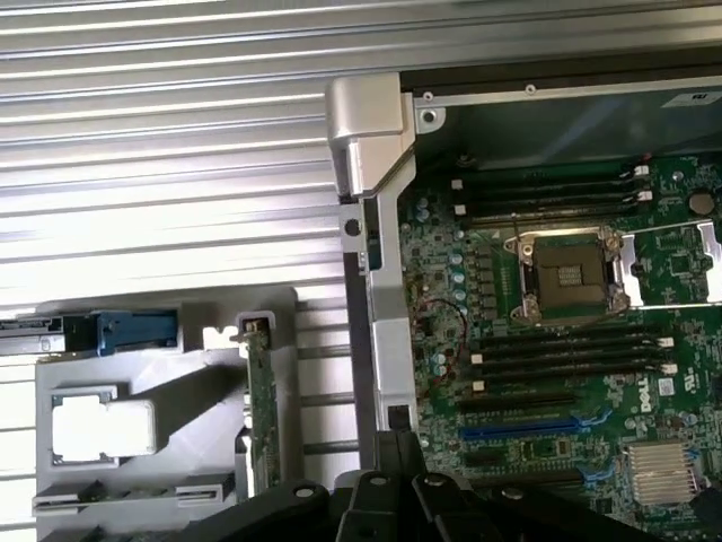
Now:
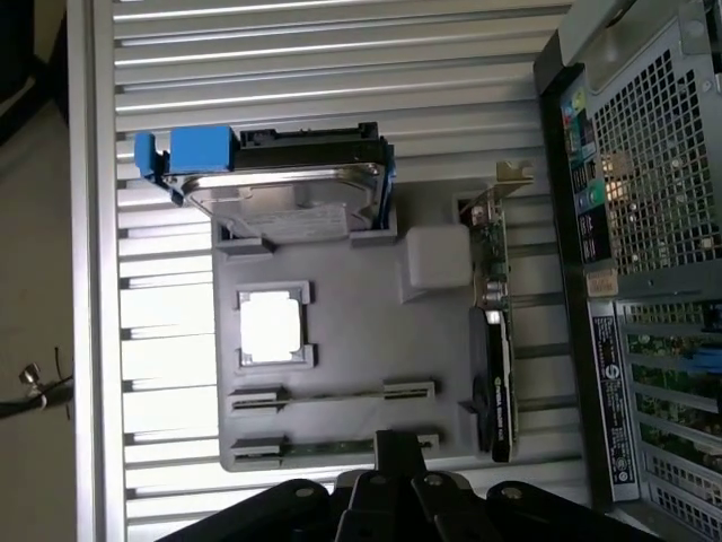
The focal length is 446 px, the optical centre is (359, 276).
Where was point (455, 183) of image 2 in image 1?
[264, 288]
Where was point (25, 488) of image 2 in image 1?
out of view
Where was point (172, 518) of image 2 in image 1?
out of view
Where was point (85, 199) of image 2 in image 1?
out of view
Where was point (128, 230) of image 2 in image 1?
out of view
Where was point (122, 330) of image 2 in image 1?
out of view
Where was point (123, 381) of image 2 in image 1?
out of view
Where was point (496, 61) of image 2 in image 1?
[310, 168]
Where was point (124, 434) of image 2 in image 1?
out of view
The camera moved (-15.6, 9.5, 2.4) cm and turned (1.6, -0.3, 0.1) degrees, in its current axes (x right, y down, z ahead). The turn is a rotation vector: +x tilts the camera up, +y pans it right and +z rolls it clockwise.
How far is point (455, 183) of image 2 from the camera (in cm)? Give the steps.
Match in image 1: (264, 288)
Lens distortion: small
Without the rotation = (264, 288) rotated by (-1.6, 0.3, -0.1) degrees = (266, 301)
Parallax in x = 266 - 455 = -189 px
Pixels from centre = 266 - 359 = -93 px
Depth = (focal length * move right - pixels from centre * move ahead) / parallax = (446 * (-15.6) - (-93) * 2.4) / (-189) = (-6957.6 - (-223.2)) / (-189) = -6734.4 / (-189) = 35.6 cm
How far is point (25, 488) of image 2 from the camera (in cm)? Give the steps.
Match in image 1: out of view, so can't triangulate
Estimated depth ~ 120.1 cm
